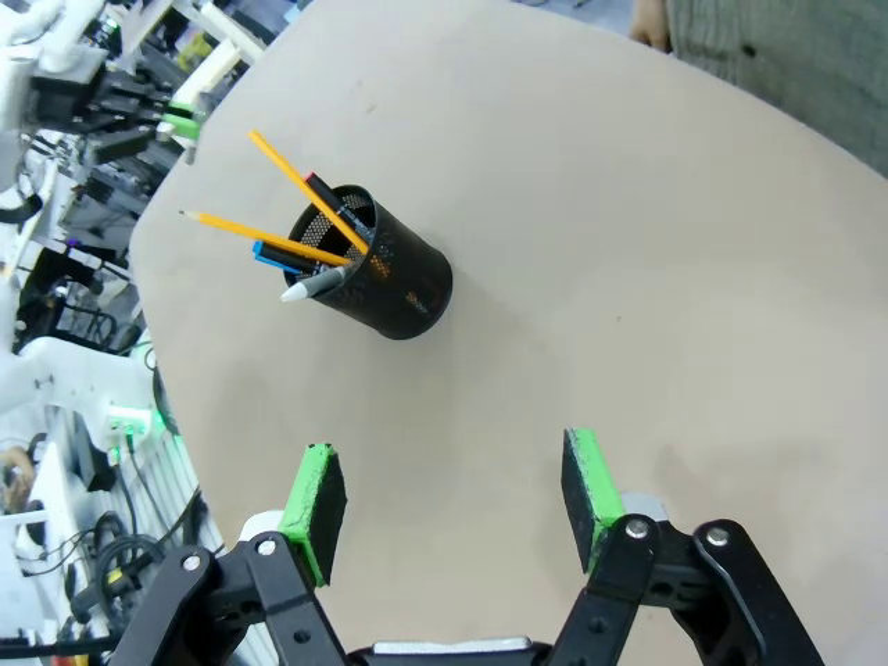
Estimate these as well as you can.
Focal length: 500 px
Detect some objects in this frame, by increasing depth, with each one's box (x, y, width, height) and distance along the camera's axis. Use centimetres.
gray marker: [280, 266, 68, 36], 30.1 cm
black pen: [305, 172, 67, 69], 31.4 cm
yellow pencil: [179, 211, 171, 55], 33.3 cm
black mesh pencil cup: [290, 185, 162, 155], 33.5 cm

